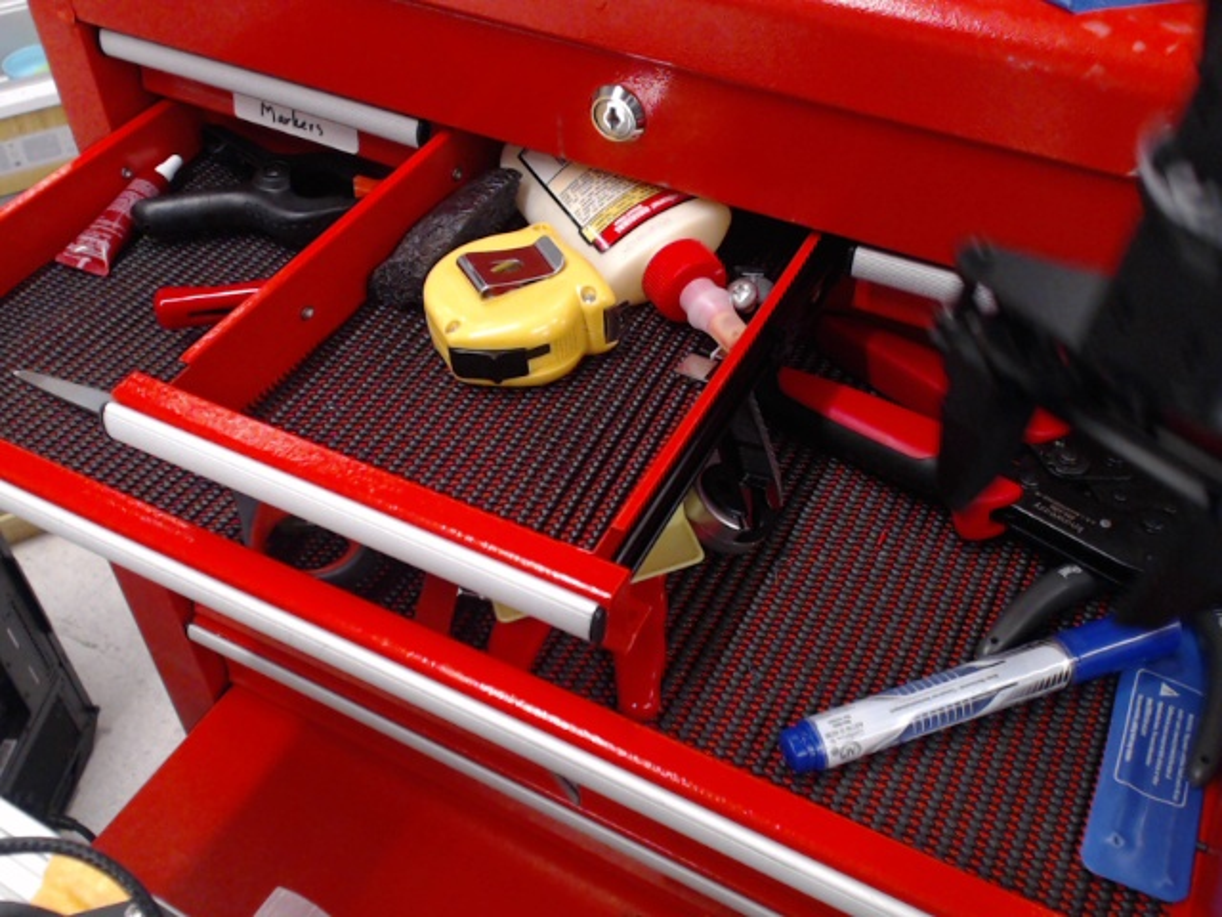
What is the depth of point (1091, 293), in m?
0.262
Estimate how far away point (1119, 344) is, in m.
0.244
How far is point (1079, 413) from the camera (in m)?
0.269
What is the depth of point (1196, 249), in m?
0.221
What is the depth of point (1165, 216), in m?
0.214
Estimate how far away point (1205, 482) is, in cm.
25.4
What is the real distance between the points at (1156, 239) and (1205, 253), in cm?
1.0
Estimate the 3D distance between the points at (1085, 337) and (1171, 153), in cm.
4.4
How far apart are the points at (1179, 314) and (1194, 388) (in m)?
0.017
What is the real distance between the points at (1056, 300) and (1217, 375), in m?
0.039
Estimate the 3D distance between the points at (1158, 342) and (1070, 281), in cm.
3.3
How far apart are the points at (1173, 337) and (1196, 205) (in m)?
0.034
